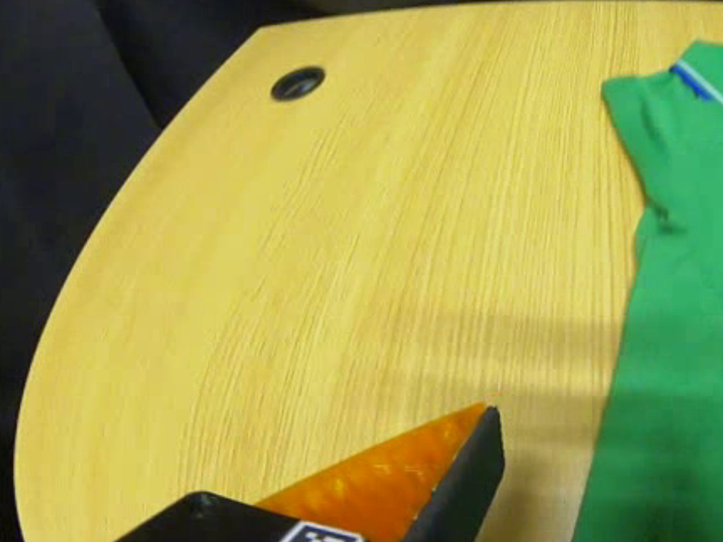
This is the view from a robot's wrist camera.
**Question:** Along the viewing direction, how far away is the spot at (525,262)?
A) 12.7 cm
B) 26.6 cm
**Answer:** B

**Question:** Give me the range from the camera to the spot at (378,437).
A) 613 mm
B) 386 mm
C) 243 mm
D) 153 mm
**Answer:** C

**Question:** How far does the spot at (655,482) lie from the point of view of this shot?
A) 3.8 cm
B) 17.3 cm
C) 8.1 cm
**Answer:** B

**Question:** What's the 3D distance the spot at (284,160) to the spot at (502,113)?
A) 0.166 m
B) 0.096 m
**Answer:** A

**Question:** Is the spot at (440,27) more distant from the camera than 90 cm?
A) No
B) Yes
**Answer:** A

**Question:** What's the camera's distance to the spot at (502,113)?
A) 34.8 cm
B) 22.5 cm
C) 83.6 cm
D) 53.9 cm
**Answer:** A

